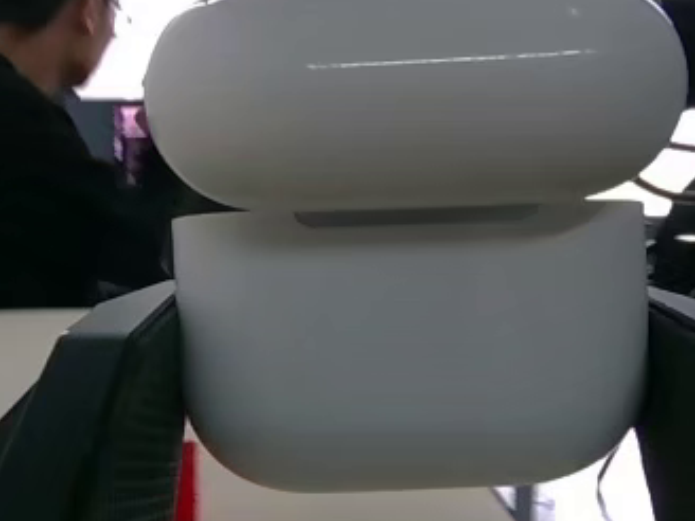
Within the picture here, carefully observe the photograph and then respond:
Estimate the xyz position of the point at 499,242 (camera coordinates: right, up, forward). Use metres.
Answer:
(0.015, 0.002, 0.085)

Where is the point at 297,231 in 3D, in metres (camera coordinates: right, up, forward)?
(-0.005, 0.003, 0.086)

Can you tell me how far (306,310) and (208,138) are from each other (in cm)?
2.0

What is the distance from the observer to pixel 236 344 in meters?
0.087

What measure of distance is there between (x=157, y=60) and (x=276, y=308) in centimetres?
2.7

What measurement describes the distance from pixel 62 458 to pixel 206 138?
3.2 centimetres

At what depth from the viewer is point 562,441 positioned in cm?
8.7

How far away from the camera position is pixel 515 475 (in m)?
0.089

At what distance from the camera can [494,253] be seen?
0.280ft

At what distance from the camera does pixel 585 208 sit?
8.7 centimetres

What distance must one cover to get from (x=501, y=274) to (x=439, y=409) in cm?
1.5

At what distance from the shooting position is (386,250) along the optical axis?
8.6 cm

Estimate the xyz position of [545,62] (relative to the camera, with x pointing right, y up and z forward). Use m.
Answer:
(0.018, 0.018, 0.075)

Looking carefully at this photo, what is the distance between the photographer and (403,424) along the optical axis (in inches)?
3.42

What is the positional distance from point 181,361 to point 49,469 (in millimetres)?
29

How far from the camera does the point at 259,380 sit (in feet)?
0.287

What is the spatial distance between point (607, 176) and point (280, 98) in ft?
0.105

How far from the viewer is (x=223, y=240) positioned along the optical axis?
0.087m
